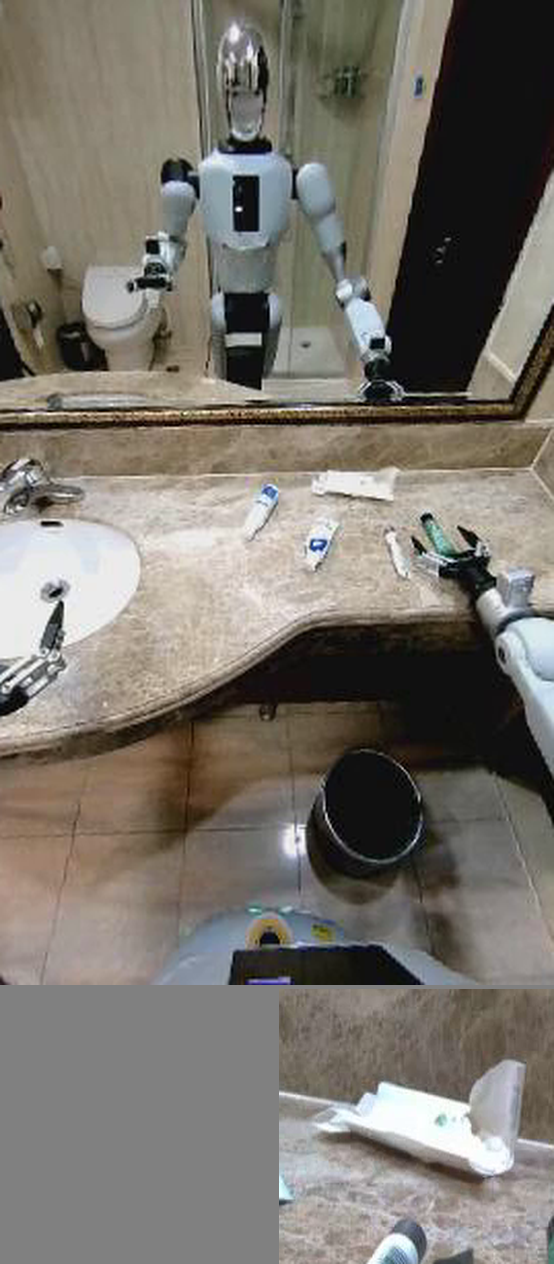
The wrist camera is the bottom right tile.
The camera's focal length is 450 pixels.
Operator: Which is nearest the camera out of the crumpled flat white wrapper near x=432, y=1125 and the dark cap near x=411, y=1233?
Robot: The dark cap.
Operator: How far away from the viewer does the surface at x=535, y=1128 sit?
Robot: 16.4 inches.
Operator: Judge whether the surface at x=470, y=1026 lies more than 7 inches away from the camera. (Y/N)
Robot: Y.
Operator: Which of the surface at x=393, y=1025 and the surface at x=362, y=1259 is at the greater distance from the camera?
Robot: The surface at x=393, y=1025.
